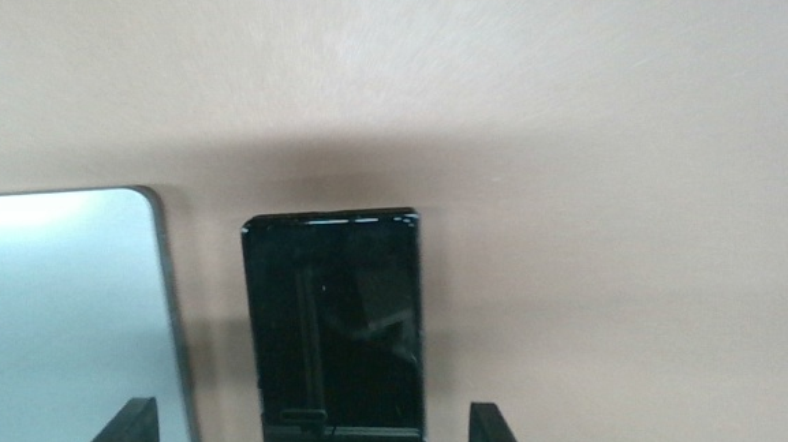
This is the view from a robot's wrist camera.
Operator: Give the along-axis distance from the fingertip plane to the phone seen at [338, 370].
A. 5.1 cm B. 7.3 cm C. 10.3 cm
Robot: A
